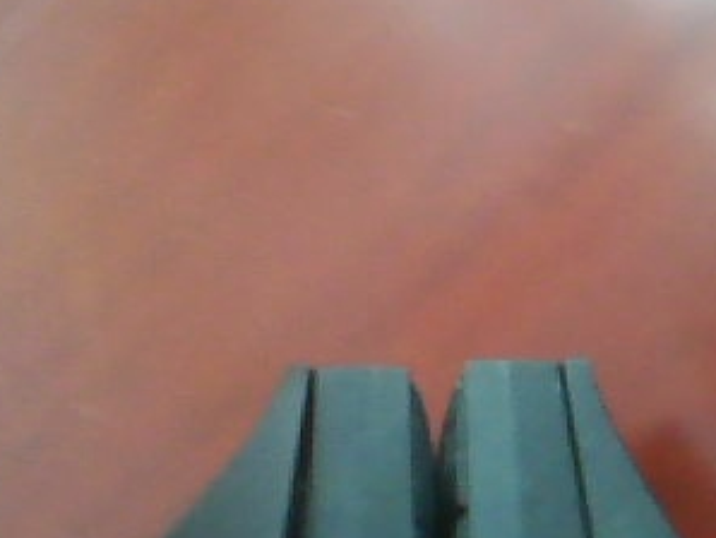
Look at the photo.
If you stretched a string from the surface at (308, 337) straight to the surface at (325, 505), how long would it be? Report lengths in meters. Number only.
0.110

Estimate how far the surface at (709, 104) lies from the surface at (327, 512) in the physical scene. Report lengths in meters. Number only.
0.119

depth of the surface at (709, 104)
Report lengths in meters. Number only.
0.184

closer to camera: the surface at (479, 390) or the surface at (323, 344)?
surface at (479, 390)

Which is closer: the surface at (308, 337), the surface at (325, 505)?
surface at (325, 505)

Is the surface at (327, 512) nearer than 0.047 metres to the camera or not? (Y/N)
N

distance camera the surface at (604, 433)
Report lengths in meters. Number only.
0.101

